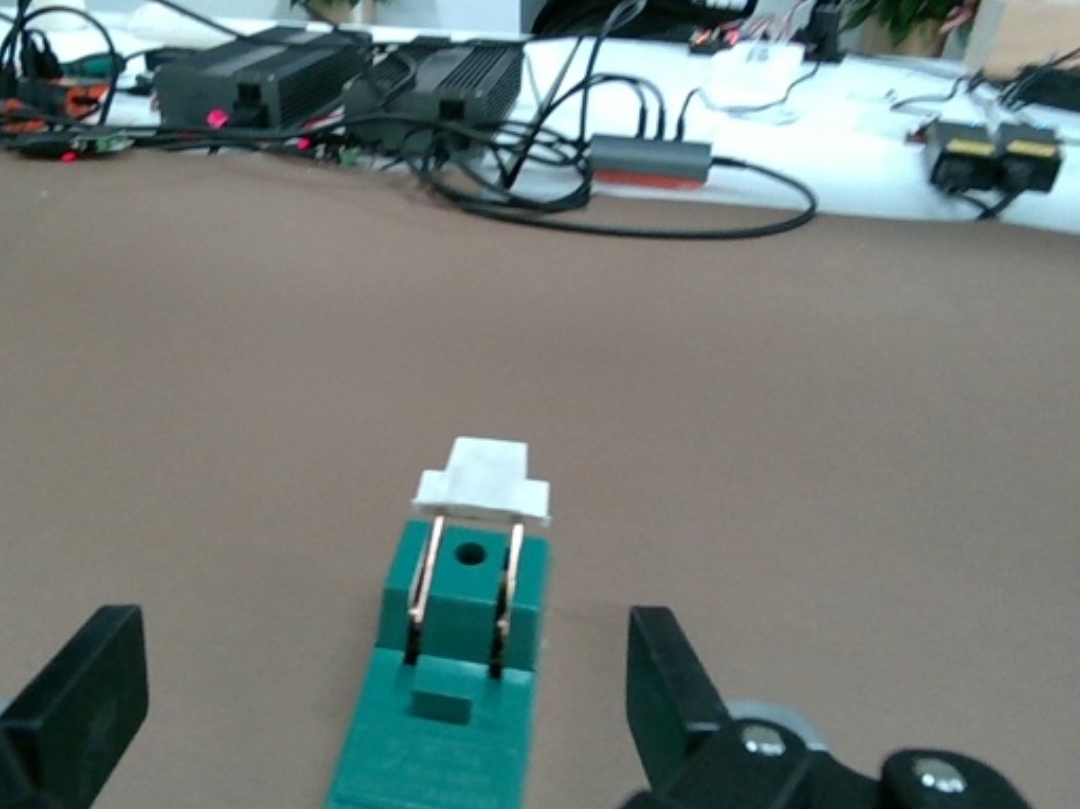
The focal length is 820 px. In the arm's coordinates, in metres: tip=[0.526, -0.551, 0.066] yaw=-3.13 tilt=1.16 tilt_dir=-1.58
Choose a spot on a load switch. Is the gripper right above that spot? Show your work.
Load switch: at (454, 685)
Where the gripper would land: (405, 783)
Error right in the image ≈ 0.010 m
Error up in the image ≈ 0.021 m
Image right, in the arm's axes = (cos(yaw), sin(yaw)) = (cos(-3.13), sin(-3.13)) = (-1.000, -0.012)
Image up, in the arm's axes = (-sin(yaw), cos(yaw)) = (0.012, -1.000)
Move = error right × image right + error up × image up = 0.010 × (-1.000, -0.012) + 0.021 × (0.012, -1.000) = (-0.010, -0.021) m
Goal = tip + move = (0.526, -0.551) + (-0.010, -0.021) = (0.516, -0.572) m
Distance to move = √((-0.010)² + (-0.021)²) = 0.023 m
Lined up (within 0.02 m)? 0.023 ≥ 0.02, so no
